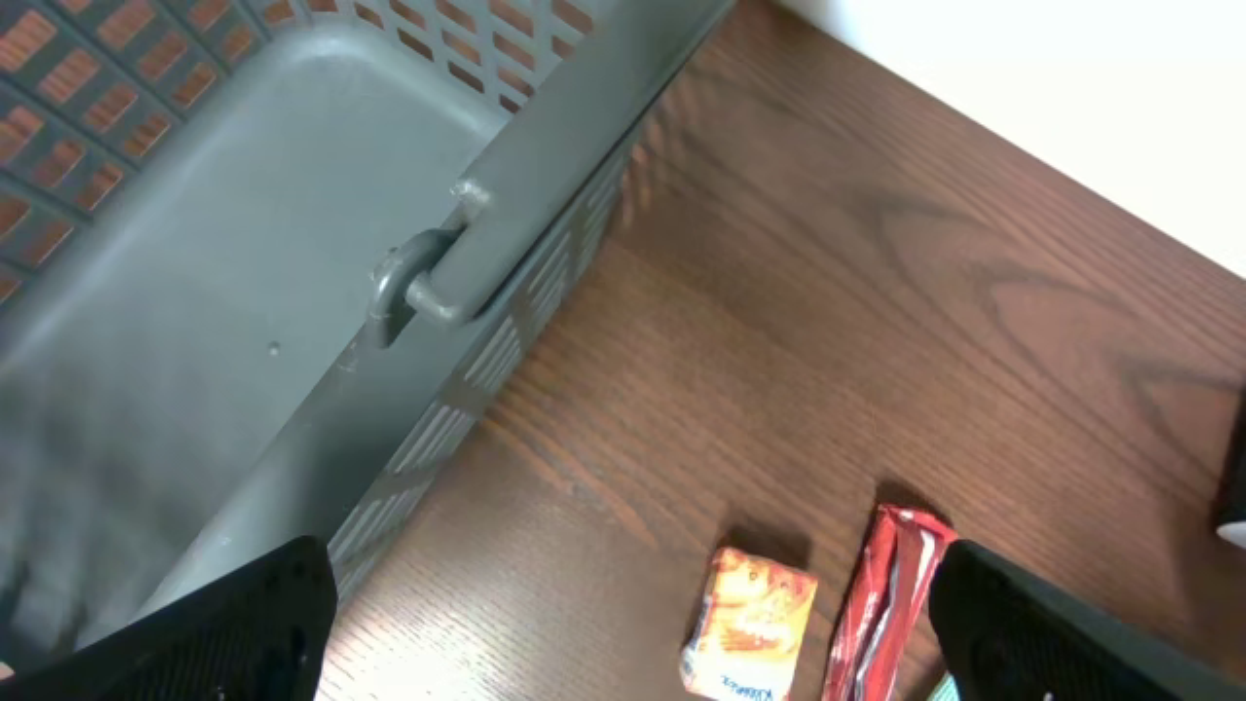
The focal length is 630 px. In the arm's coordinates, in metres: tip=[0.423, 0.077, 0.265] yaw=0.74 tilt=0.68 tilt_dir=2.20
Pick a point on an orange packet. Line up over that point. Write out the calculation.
Orange packet: pixel (742, 651)
Where the gripper would land: (583, 515)
Error right in the picture ≈ 0.082 m
Error up in the picture ≈ -0.066 m
Picture right, in the arm's axes = (cos(yaw), sin(yaw)) = (cos(0.74), sin(0.74)) = (0.738, 0.674)
Picture up, in the arm's axes = (-sin(yaw), cos(yaw)) = (-0.674, 0.738)
Move = error right · picture right + error up · picture up = 0.082 · (0.738, 0.674) + (-0.066) · (-0.674, 0.738) = (0.105, 0.007) m
Goal = tip + move = (0.423, 0.077) + (0.105, 0.007) = (0.528, 0.084) m
Length of the move = √(0.105² + 0.007²) = 0.105 m
Lined up to begin with (within 0.02 m)? 0.105 ≥ 0.02, so no
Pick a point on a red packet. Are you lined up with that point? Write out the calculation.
Red packet: pixel (910, 538)
Where the gripper would land: (583, 515)
Error right in the picture ≈ 0.179 m
Error up in the picture ≈ -0.010 m
Picture right, in the arm's axes = (cos(yaw), sin(yaw)) = (cos(0.74), sin(0.74)) = (0.738, 0.674)
Picture up, in the arm's axes = (-sin(yaw), cos(yaw)) = (-0.674, 0.738)
Move = error right · picture right + error up · picture up = 0.179 · (0.738, 0.674) + (-0.010) · (-0.674, 0.738) = (0.139, 0.113) m
Goal = tip + move = (0.423, 0.077) + (0.139, 0.113) = (0.562, 0.190) m
Length of the move = √(0.139² + 0.113²) = 0.179 m
Lined up (within 0.02 m)? 0.179 ≥ 0.02, so no
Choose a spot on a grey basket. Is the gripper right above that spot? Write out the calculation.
Grey basket: pixel (300, 234)
Where the gripper would land: (583, 515)
Error right in the picture ≈ -0.155 m
Error up in the picture ≈ 0.145 m
Picture right, in the arm's axes = (cos(yaw), sin(yaw)) = (cos(0.74), sin(0.74)) = (0.738, 0.674)
Picture up, in the arm's axes = (-sin(yaw), cos(yaw)) = (-0.674, 0.738)
Move = error right · picture right + error up · picture up = -0.155 · (0.738, 0.674) + 0.145 · (-0.674, 0.738) = (-0.212, 0.003) m
Goal = tip + move = (0.423, 0.077) + (-0.212, 0.003) = (0.211, 0.080) m
Length of the move = √((-0.212)² + 0.003²) = 0.212 m
Lined up (within 0.02 m)? 0.212 ≥ 0.02, so no
